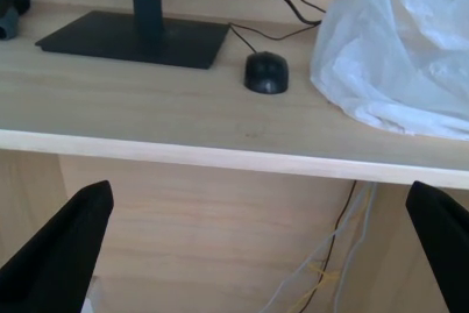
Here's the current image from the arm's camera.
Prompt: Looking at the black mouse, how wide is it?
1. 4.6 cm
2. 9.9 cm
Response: 1. 4.6 cm

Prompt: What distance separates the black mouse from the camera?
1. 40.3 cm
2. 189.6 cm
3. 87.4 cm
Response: 1. 40.3 cm

